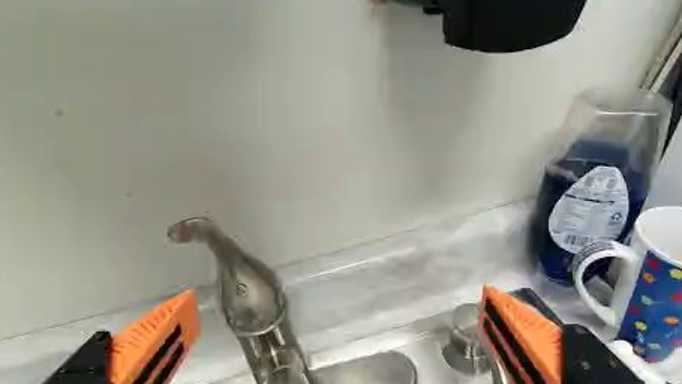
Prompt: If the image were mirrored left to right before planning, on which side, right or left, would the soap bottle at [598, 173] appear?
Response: left

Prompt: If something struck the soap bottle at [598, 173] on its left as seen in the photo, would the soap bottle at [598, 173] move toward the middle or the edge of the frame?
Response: the edge

